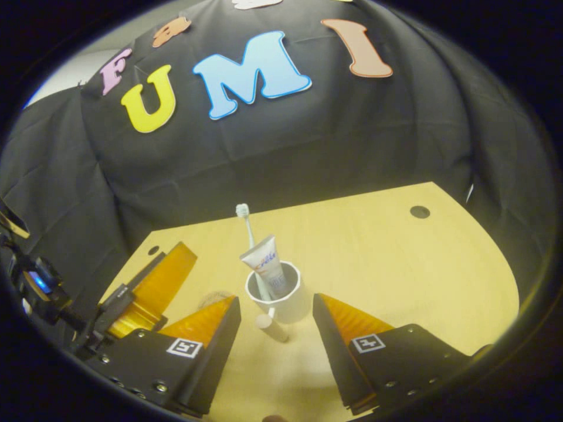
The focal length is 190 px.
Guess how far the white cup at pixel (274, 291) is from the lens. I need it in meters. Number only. 0.214
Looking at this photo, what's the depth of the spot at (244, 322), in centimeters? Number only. 25.4
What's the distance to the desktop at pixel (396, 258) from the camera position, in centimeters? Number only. 28.0
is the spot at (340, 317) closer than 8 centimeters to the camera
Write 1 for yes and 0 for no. 0
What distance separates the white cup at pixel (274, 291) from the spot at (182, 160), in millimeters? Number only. 632
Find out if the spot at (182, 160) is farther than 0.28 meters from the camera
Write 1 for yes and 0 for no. 1
